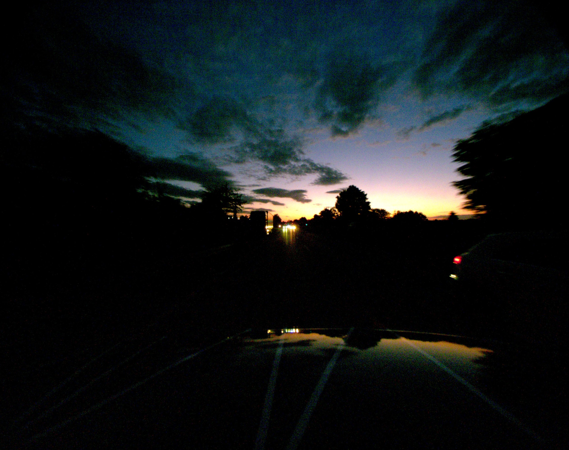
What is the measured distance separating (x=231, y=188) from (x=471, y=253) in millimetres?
42322

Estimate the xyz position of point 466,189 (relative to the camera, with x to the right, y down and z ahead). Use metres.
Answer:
(19.24, -3.94, 21.23)

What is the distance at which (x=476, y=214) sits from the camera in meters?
21.8

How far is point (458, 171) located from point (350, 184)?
1614 inches

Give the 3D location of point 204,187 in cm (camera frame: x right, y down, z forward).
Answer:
(-1587, -787, 3931)

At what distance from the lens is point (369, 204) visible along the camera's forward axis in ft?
208

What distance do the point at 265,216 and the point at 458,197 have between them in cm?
2361

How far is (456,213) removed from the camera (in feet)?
112

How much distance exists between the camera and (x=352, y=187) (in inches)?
2394

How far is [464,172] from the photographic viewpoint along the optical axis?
20.7 meters

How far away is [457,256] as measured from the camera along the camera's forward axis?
311 cm

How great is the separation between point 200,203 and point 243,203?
8.58 m

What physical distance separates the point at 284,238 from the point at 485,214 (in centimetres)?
2145

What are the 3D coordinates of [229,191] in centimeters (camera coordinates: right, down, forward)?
(-1180, -759, 4197)

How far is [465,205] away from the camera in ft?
70.3

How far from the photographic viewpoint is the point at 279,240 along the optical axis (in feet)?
70.5

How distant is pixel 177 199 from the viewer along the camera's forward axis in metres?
27.2

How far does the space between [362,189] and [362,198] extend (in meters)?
4.45
